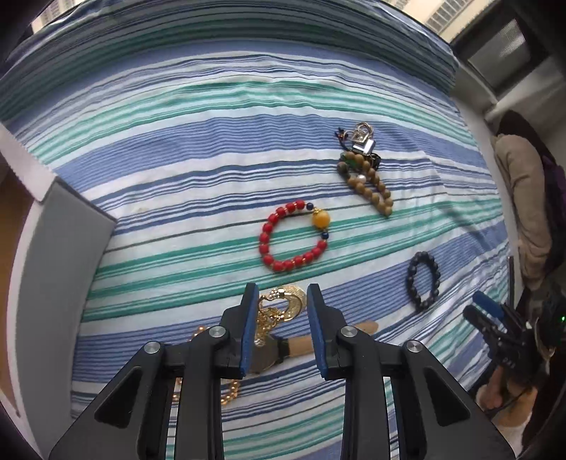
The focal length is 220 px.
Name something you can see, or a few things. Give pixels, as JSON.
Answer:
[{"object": "vented panel", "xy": [449, 17]}, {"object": "gold necklace", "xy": [283, 306]}]

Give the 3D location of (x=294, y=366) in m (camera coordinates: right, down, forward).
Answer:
(0.013, 0.123, 0.176)

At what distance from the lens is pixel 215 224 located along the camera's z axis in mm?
186

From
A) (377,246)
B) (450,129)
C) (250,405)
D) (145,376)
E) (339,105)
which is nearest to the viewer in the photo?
(145,376)

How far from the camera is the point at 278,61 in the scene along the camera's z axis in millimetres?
251

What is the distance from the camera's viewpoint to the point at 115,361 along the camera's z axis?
0.132 meters

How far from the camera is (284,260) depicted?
0.195m

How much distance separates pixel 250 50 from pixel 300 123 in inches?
6.53

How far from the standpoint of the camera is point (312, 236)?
20.7cm

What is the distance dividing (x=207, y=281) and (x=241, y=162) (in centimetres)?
11.7

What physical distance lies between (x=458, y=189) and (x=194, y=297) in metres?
0.446

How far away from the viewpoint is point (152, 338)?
0.492 ft

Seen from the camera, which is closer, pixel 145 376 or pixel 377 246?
pixel 145 376

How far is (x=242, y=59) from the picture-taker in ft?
0.776

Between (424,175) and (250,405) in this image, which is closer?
(250,405)

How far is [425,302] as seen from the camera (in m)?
0.224

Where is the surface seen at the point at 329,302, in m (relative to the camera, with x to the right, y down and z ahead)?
(0.046, 0.066, 0.198)

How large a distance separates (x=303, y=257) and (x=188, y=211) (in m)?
0.112
